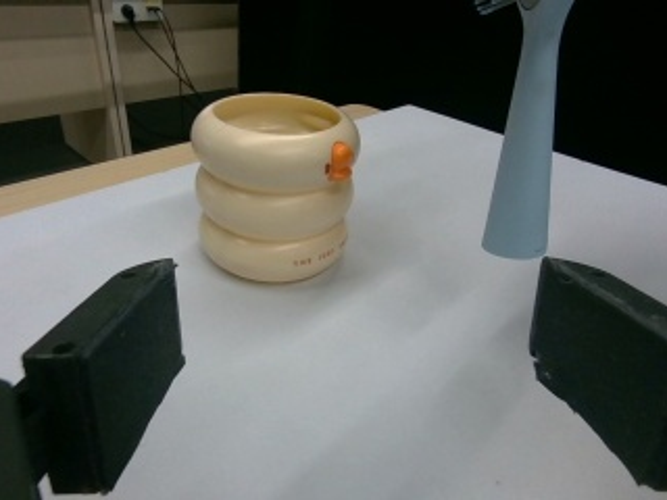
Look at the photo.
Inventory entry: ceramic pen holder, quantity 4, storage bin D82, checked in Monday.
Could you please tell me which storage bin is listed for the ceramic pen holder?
The ceramic pen holder is listed in storage bin D82.
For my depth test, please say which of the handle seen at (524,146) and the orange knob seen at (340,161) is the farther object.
orange knob
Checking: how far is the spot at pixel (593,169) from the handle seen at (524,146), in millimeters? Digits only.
374
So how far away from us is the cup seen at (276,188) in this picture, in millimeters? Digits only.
256
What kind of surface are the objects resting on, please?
A flat, white tabletop
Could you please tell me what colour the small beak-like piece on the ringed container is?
The small beak-like piece is orange.
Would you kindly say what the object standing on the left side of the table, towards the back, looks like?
A cup-like container with stacked rings
